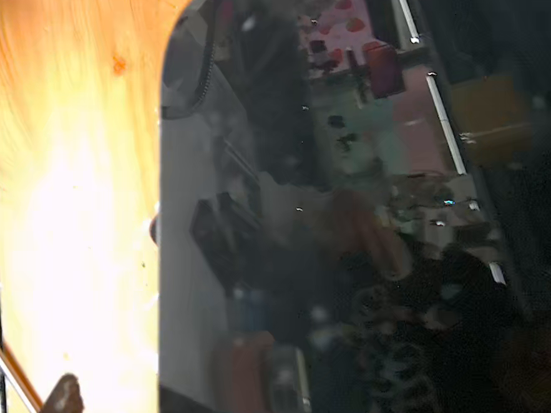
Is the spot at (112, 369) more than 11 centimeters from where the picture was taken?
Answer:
yes
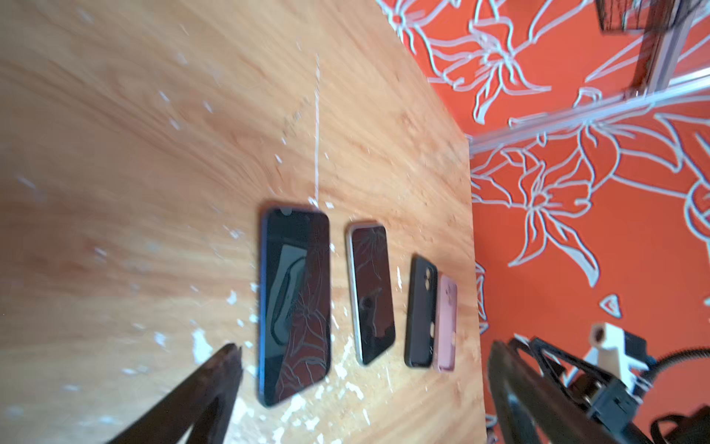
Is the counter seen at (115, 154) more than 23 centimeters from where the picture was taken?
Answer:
no
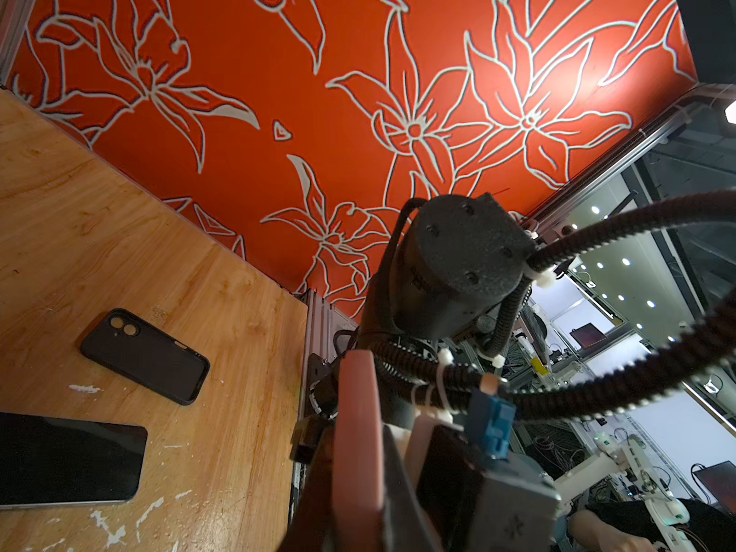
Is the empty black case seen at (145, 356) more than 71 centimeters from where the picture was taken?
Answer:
no
